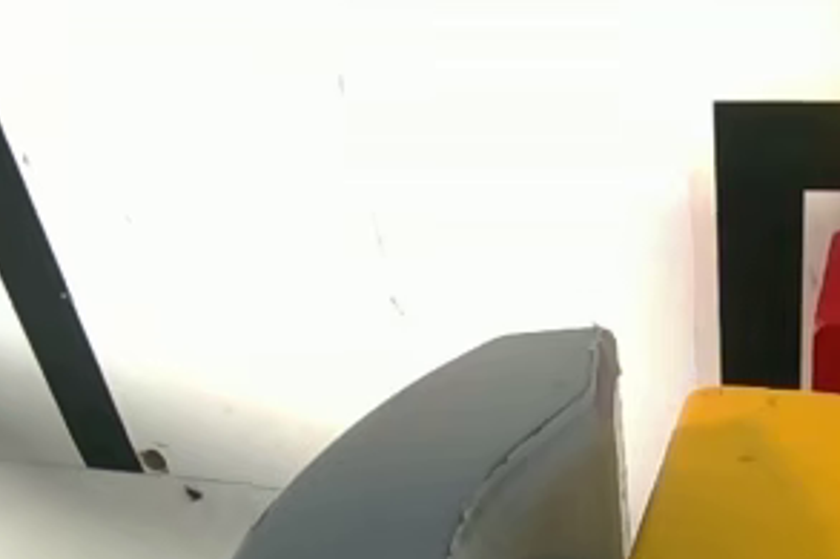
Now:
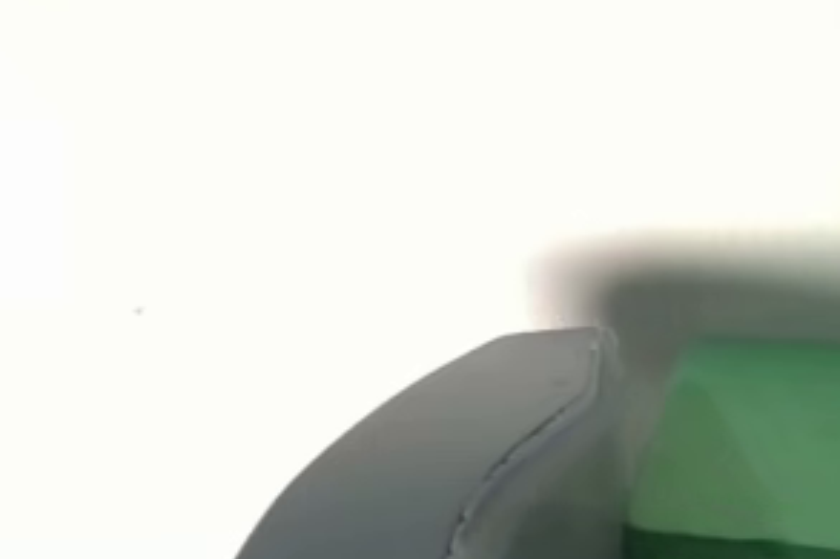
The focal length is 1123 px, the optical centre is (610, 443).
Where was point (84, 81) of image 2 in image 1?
out of view
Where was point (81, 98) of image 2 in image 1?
out of view
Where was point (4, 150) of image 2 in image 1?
out of view
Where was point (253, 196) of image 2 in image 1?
out of view
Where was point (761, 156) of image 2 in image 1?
out of view
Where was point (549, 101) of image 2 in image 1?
out of view
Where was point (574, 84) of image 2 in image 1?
out of view
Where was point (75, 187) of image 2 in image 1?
out of view
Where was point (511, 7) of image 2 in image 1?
out of view
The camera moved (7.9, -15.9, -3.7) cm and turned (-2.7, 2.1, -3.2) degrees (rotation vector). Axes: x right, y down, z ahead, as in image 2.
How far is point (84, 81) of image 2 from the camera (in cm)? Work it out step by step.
Same point in image 1: out of view, so can't triangulate
Depth by eye: about 15.2 cm
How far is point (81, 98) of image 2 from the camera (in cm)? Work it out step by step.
Same point in image 1: out of view, so can't triangulate
Depth by eye: about 15.4 cm
